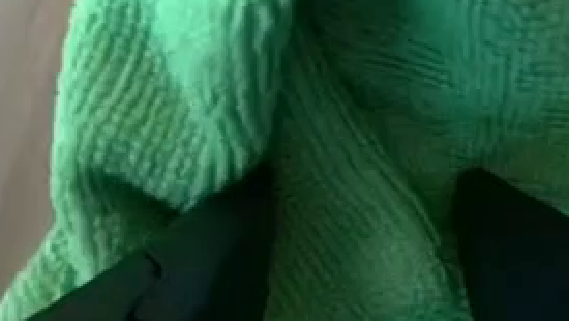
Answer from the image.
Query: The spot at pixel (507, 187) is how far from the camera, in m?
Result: 0.098 m.
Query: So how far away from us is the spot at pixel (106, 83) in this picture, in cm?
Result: 8.8 cm.
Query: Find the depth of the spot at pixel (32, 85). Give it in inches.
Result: 4.1 in.
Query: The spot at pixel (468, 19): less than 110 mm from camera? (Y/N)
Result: Y.
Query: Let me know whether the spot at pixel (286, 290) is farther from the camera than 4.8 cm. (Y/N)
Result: Y.
